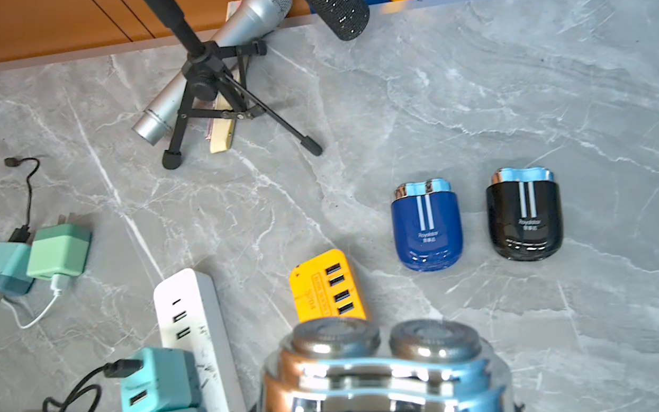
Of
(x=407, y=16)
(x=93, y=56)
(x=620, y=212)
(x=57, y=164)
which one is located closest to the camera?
(x=620, y=212)

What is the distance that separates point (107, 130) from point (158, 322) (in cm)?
26.9

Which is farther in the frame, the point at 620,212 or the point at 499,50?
the point at 499,50

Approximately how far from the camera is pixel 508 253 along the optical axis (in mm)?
256

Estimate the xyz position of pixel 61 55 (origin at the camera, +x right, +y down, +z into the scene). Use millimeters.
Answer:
(-377, -200, 582)

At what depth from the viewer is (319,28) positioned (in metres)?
0.45

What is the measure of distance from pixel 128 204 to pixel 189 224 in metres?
0.08

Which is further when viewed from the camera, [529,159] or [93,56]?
[93,56]

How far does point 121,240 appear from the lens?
405mm

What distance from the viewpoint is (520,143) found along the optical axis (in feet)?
1.01

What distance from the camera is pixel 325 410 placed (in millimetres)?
67

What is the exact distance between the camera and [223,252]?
36.1cm

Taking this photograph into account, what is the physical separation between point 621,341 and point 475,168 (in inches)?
6.68

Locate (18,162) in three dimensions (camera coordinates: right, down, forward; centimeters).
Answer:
(-37.1, -4.8, 49.9)

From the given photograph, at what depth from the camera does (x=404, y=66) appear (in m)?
0.39

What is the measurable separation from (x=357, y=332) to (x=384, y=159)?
0.28 metres

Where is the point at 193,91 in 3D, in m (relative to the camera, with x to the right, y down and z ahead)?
(-0.117, -0.094, 0.342)

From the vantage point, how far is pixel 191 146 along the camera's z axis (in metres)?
0.43

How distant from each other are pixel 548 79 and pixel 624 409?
0.27 m

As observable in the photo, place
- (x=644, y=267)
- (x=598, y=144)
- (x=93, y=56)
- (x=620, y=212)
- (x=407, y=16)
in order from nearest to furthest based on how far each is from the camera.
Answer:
(x=644, y=267) < (x=620, y=212) < (x=598, y=144) < (x=407, y=16) < (x=93, y=56)

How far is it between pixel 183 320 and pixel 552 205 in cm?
30.8

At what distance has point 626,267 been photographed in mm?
242

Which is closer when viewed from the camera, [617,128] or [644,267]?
[644,267]
